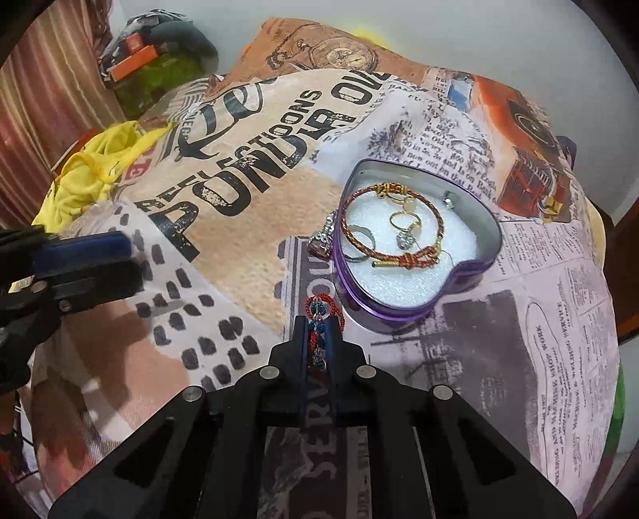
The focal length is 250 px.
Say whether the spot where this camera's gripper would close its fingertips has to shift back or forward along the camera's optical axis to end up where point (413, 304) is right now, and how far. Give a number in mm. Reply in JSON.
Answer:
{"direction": "back", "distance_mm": 32}

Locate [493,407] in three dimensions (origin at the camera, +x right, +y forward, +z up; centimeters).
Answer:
(9.2, 8.4, -7.3)

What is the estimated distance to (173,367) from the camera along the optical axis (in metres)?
0.090

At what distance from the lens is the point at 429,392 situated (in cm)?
6.6

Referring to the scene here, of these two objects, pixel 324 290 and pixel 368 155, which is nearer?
pixel 324 290

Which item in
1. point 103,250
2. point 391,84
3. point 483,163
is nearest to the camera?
point 103,250

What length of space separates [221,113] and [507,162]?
0.980ft

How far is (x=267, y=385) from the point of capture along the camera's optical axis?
72 mm

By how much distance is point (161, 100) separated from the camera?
75.0 centimetres

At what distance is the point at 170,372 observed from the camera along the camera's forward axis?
8.9 centimetres

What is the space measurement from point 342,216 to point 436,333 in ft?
0.264

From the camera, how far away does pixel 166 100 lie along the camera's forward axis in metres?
0.739

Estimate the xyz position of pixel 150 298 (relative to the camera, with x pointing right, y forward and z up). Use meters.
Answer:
(-0.088, 0.113, -0.018)

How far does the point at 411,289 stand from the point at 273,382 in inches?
2.77

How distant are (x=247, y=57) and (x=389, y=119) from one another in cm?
44.5

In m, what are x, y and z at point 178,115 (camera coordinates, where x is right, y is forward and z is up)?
(-0.472, 0.662, 0.526)

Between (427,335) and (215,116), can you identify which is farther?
(215,116)

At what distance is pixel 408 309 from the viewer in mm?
96

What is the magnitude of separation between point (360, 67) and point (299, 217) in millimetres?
383

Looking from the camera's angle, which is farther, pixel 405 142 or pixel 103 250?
pixel 405 142

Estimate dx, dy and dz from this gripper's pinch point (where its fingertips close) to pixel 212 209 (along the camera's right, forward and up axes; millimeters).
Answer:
(-59, 5, 69)

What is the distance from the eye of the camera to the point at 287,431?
9.2 cm

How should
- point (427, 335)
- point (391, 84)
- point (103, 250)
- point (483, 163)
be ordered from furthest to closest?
1. point (391, 84)
2. point (483, 163)
3. point (427, 335)
4. point (103, 250)

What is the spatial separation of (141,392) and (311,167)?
6.89 inches

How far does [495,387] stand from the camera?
0.295 feet

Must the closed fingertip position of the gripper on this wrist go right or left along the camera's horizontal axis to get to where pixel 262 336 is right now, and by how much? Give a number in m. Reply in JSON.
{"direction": "left", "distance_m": 0.025}

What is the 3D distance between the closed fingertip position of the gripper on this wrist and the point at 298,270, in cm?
3.5
